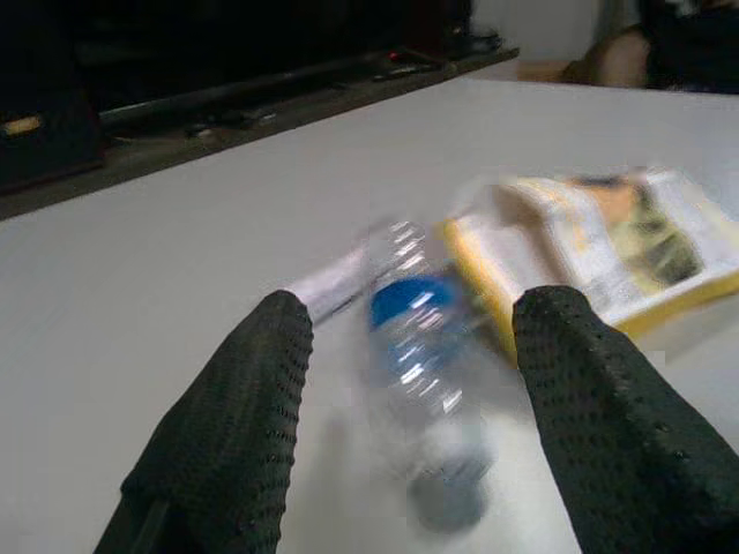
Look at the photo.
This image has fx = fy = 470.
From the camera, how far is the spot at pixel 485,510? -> 0.186m
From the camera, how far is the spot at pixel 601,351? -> 0.072m
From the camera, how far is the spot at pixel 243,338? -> 0.079m
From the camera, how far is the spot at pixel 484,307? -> 0.230m
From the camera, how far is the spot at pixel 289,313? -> 0.090m
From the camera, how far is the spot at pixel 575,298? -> 0.089m
